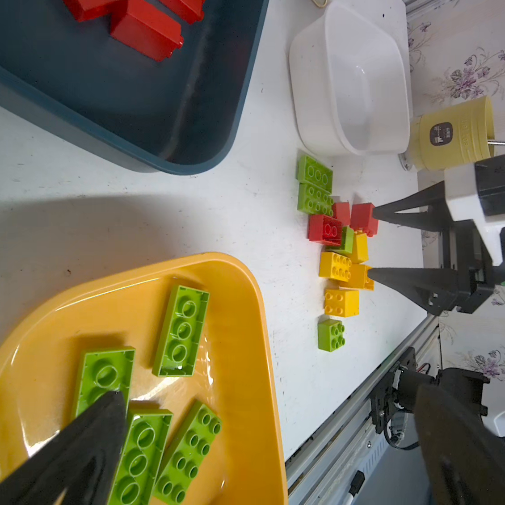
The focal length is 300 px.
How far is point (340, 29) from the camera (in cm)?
39.3
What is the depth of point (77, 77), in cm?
20.2
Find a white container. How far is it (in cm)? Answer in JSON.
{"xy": [349, 94], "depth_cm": 48.4}
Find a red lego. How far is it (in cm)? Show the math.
Position in the image: (144, 27)
Edge pixels: (134, 48), (158, 9)
Size in the image = √((158 - 134)² + (48 - 9)²) = 46 px
Real size ≈ 3.2 cm
Distance = focal length · real size / size in the image = 300 · 3.2 / 46 = 20.9 cm
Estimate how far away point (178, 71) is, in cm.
25.8
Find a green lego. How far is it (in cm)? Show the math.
Position in the image: (179, 340)
Edge pixels: (161, 329), (201, 338)
Size in the image = √((201 - 161)² + (338 - 329)²) = 41 px
Real size ≈ 3.4 cm
Distance = focal length · real size / size in the image = 300 · 3.4 / 41 = 24.9 cm
